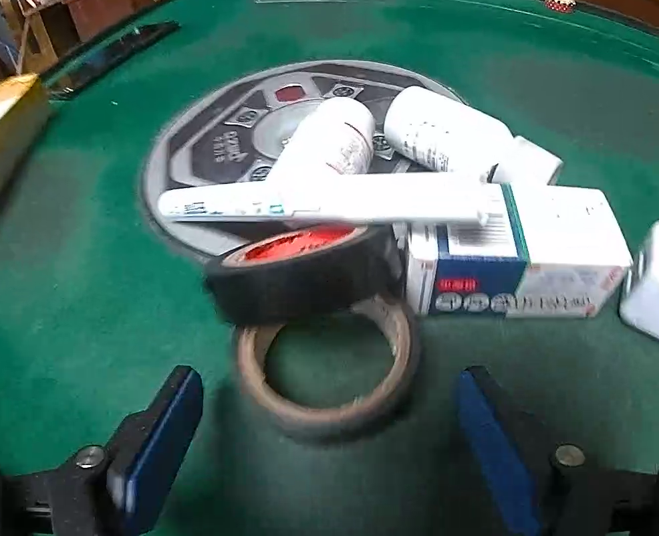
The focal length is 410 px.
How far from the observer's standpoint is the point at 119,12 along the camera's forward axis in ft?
3.819

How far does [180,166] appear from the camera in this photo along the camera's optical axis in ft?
0.703

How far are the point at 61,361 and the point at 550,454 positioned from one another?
17.5 cm

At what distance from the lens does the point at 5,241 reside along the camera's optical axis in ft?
0.644

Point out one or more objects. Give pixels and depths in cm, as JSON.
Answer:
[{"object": "brown tape roll", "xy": [329, 380], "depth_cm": 13.3}, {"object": "round control panel", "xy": [212, 152], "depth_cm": 21.8}]

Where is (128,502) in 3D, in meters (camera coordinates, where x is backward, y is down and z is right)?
(-0.063, 0.045, -0.038)

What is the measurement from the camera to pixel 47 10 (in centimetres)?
133.7

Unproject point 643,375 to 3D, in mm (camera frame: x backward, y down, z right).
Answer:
(-117, 41, 117)

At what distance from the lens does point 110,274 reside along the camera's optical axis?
0.171 meters

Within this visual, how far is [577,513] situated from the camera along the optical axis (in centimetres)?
5.2

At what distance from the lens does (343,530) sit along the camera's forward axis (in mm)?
102

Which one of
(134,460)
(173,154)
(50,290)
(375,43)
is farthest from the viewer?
(375,43)

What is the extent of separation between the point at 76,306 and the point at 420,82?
0.239 meters

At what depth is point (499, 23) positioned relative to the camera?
12.70 inches

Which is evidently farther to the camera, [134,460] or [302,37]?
[302,37]

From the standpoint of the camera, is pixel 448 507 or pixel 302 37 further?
pixel 302 37

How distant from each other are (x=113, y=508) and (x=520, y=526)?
7.9 centimetres

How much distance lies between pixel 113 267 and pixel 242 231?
64mm
